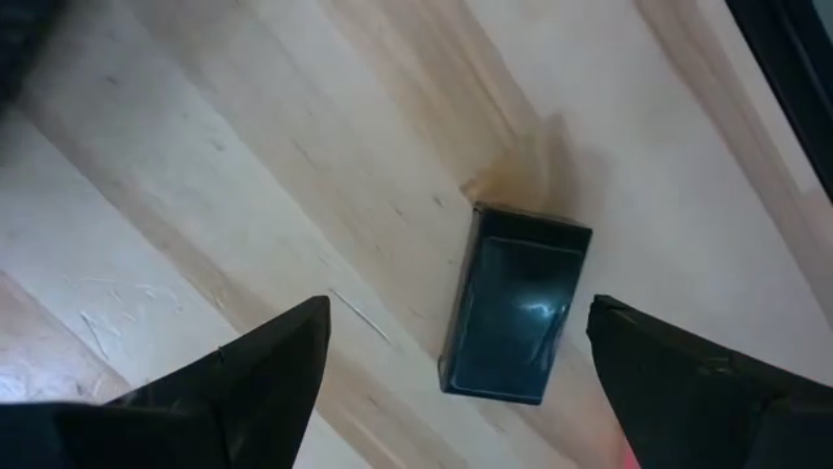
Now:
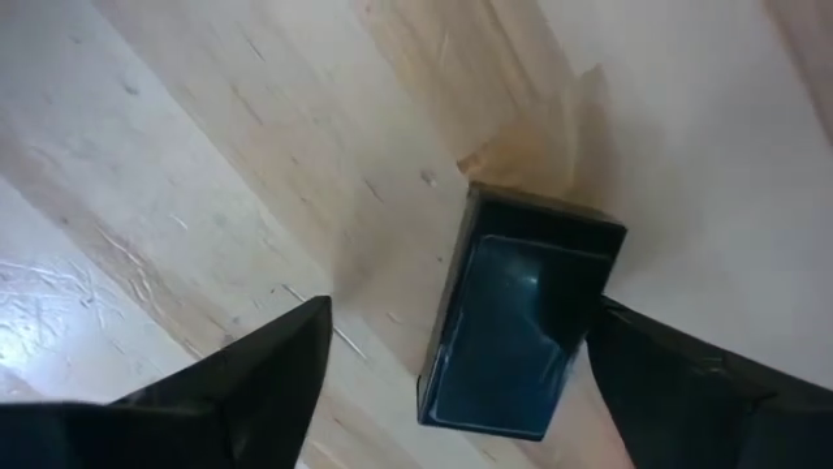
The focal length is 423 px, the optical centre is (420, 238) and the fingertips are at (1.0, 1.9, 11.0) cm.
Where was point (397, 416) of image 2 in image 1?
[421, 394]
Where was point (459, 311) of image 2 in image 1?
[470, 301]
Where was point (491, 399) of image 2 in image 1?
[497, 368]
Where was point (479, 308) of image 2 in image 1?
[485, 296]
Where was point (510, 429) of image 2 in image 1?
[515, 394]
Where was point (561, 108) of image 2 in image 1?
[534, 145]
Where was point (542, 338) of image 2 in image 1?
[534, 318]
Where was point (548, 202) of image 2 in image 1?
[532, 213]
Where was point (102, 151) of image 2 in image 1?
[196, 193]
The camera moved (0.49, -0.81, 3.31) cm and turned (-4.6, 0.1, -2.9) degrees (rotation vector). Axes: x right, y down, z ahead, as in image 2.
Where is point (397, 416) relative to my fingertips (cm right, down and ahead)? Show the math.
In image 1: (421, 394)
Lens distortion: small
With the camera's turn undone = (421, 394) rotated by (4.6, -0.1, 2.9) degrees = (413, 356)
Shift in y = 356 - 416 = -60 px
Pixels from centre = 356 - 238 = 118 px
Depth = (focal length * move down - pixels from centre * move ahead) / shift = (423 * (-0.81) - 118 * 3.31) / (-60) = (-342.63 - 390.58) / (-60) = -733.21 / (-60) = 12.2 cm
Right of the camera = (x - centre x) * depth / focal length = (397 - 420) * 12.2 / 423 = -0.7 cm
Down from the camera = (y - centre y) * depth / focal length = (416 - 238) * 12.2 / 423 = 5.1 cm
From the fingertips = (right, down, depth) - fingertips = (-0.7, 5.1, 12.2) - (1.0, 1.9, 11.0) = (-1.7, 3.2, 1.2) cm
Would closing now pinch that exact spot? no
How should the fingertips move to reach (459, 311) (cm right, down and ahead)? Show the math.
In image 1: (470, 301)
Lens distortion: small
With the camera's turn undone = (470, 301) rotated by (4.6, -0.1, 2.9) degrees = (466, 269)
Shift in y = 269 - 311 = -42 px
Pixels from centre = 269 - 238 = 31 px
Depth = (focal length * move down - pixels from centre * move ahead) / shift = (423 * (-0.81) - 31 * 3.31) / (-42) = (-342.63 - 102.61) / (-42) = -445.24 / (-42) = 10.6 cm
Right of the camera = (x - centre x) * depth / focal length = (459 - 420) * 10.6 / 423 = 1.0 cm
Down from the camera = (y - centre y) * depth / focal length = (311 - 238) * 10.6 / 423 = 1.8 cm
From the fingertips = (right, down, depth) - fingertips = (1.0, 1.8, 10.6) - (1.0, 1.9, 11.0) = (0.0, -0.1, -0.4) cm
Would closing now pinch that exact spot? yes
